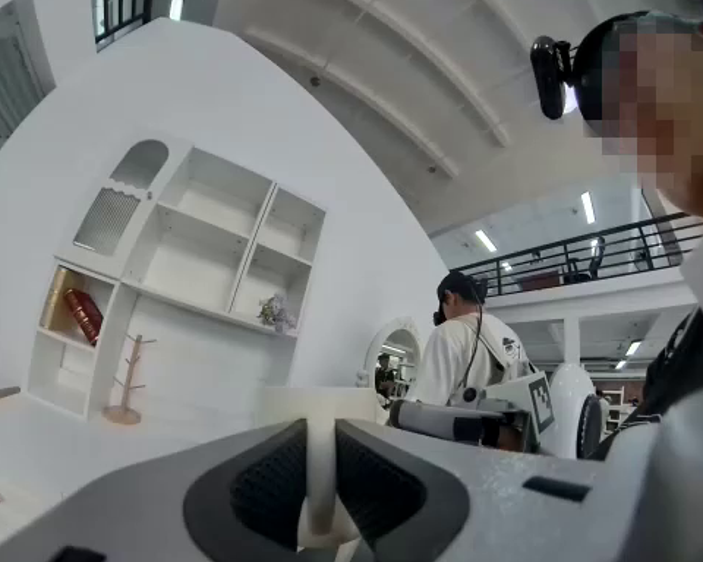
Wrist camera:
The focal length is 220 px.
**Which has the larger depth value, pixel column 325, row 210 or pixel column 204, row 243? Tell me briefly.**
Pixel column 325, row 210, I'd say.

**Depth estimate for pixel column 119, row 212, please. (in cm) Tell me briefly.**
It's about 52.3 cm away.

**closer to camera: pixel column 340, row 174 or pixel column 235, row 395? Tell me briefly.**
It's pixel column 235, row 395.

